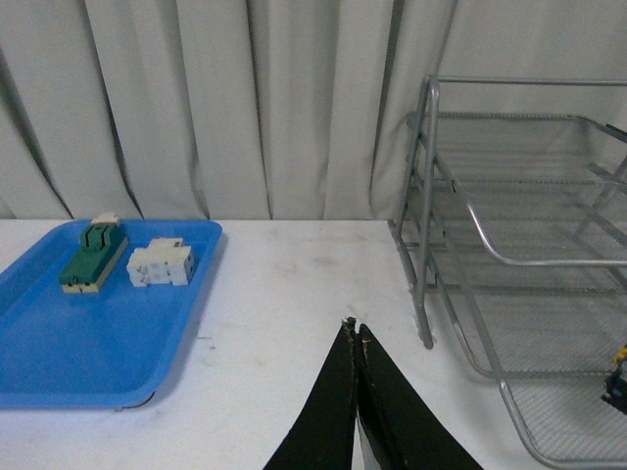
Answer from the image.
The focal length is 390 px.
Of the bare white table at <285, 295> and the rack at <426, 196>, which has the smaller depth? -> the rack
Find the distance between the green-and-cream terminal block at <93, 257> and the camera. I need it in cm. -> About 53.2 centimetres.
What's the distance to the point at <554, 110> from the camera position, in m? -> 0.554 metres.
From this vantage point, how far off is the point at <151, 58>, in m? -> Looks like 0.513 metres.
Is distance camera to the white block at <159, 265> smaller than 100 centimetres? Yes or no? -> yes
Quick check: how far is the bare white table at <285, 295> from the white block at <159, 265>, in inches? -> It's about 6.7 inches.
